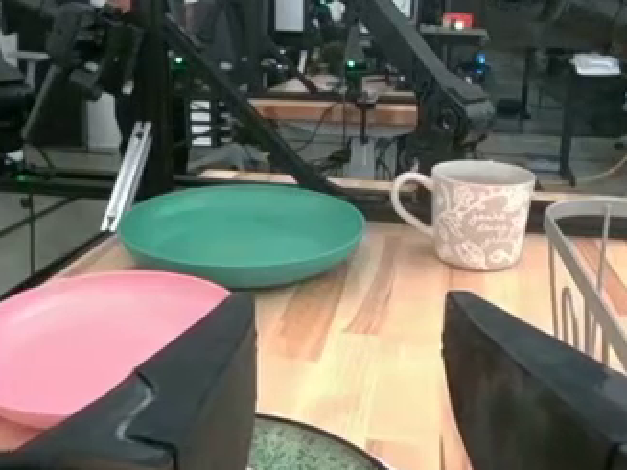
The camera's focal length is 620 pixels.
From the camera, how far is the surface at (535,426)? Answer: 0.075 m
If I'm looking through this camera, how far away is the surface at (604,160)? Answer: 4.081 m
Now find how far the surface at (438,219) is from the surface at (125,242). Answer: 0.309 m
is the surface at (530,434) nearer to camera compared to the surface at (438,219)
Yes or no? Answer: yes
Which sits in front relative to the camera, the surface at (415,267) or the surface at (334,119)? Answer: the surface at (415,267)
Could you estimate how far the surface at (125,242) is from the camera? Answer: 0.594 m
